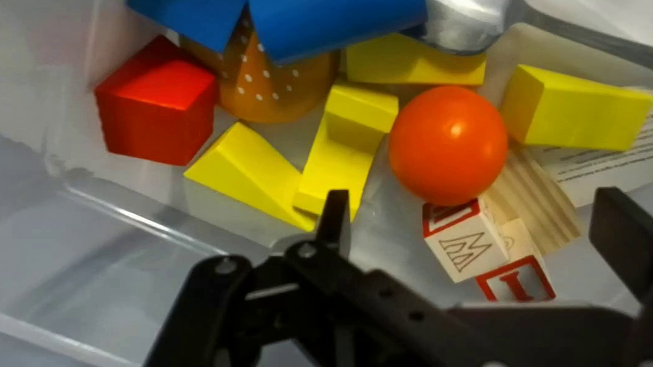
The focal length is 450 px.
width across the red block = 0.044 m
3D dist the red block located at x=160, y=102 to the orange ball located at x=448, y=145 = 0.111 m
